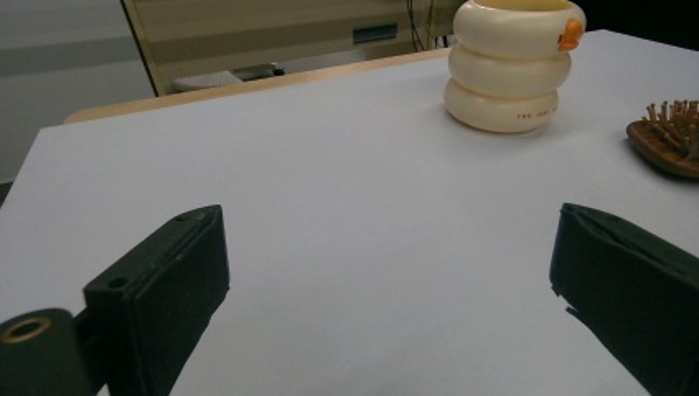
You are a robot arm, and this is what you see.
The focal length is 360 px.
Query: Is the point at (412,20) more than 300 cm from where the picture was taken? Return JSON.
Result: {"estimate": false}
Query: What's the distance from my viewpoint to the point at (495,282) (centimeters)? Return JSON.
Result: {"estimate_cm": 19}
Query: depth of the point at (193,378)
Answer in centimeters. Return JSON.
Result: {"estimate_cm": 15}
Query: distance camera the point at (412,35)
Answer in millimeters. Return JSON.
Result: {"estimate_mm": 1611}
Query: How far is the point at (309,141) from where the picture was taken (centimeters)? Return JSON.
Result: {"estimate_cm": 32}
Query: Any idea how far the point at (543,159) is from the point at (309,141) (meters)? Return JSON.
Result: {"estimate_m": 0.20}
